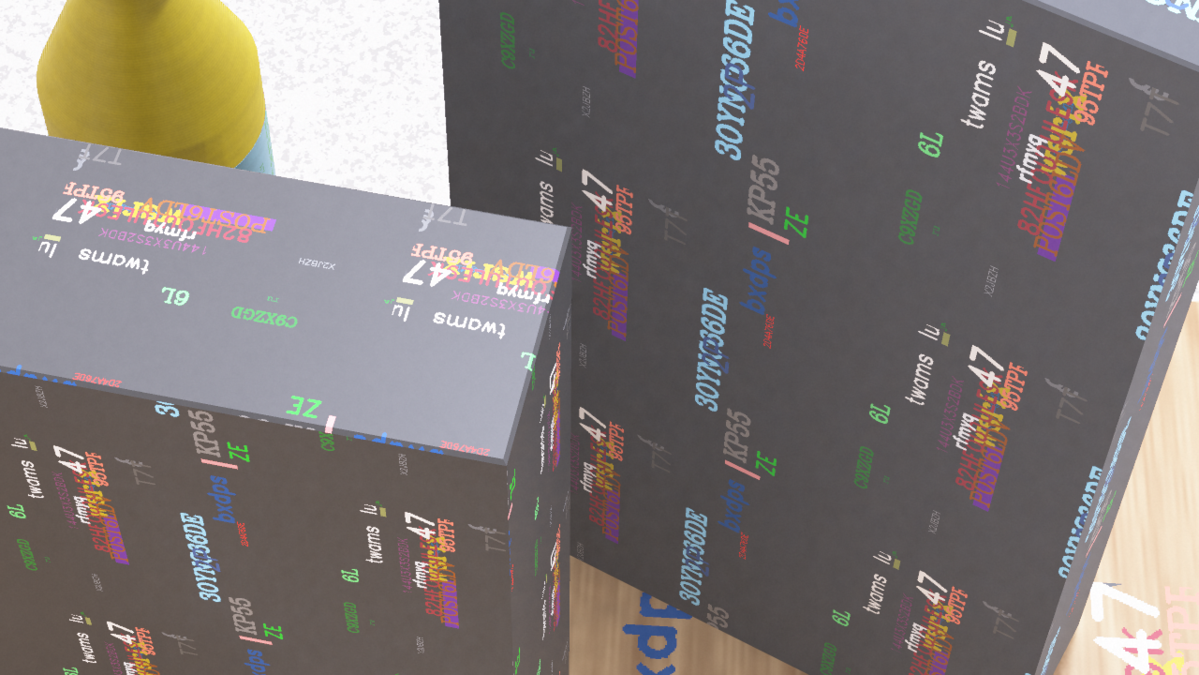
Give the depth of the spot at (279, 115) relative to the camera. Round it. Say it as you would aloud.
Seventy inches.

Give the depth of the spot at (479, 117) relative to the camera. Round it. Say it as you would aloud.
Twenty-four inches.

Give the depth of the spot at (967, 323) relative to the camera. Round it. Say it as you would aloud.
Twenty-three inches.

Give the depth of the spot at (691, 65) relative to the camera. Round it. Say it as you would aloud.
Twenty-two inches.

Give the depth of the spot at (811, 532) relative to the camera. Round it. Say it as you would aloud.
Twenty-seven inches.

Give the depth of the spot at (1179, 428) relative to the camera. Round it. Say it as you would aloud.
Thirty-one inches.

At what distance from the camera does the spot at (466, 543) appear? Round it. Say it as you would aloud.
Eighteen inches.

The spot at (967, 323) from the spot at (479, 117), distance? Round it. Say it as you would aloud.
Five inches.

